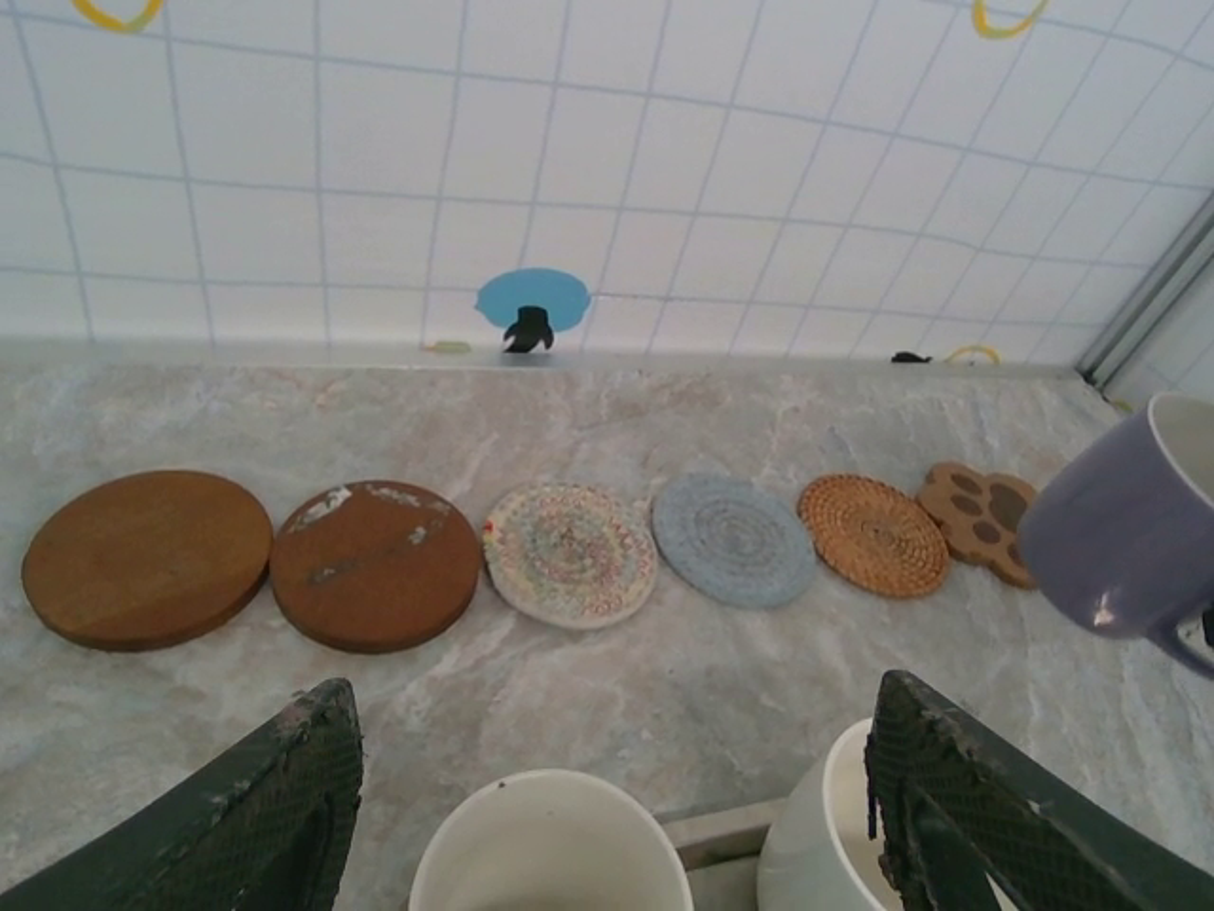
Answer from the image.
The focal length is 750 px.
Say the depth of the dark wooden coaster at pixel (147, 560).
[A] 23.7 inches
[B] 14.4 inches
[B]
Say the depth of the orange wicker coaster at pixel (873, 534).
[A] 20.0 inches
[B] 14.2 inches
[A]
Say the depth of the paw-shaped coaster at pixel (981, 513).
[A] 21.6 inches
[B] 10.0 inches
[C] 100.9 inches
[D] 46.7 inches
[A]
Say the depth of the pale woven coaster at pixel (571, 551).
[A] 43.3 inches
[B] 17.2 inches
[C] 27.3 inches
[B]
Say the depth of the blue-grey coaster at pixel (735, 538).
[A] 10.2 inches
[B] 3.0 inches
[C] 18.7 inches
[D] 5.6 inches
[C]
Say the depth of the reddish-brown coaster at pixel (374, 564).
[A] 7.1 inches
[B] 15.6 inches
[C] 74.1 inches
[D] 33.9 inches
[B]
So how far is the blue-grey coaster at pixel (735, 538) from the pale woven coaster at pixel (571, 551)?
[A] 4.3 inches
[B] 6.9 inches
[A]
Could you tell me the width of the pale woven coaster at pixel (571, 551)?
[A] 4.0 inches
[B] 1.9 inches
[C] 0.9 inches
[A]
